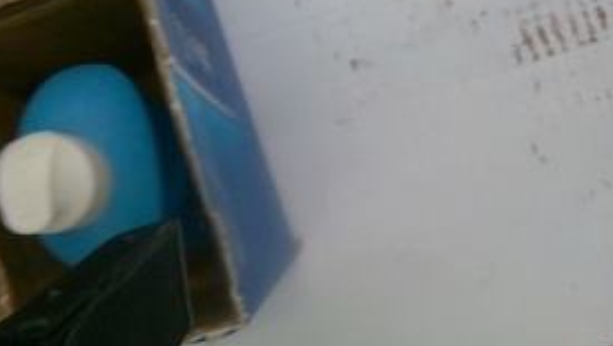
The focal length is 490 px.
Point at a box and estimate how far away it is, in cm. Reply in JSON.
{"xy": [10, 10], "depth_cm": 18.7}
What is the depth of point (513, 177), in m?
0.35
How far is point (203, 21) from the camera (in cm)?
28.0
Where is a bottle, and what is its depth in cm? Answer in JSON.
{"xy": [90, 177], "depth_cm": 16.0}
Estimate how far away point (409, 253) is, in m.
0.36
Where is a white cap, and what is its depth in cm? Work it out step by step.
Pixel: (50, 175)
Endpoints: (51, 132), (51, 231)
Size in the image = 231 - 132 = 99 px
Physical size ≈ 3.2 cm
Depth = focal length · physical size / size in the image = 490 · 3.2 / 99 = 15.8 cm
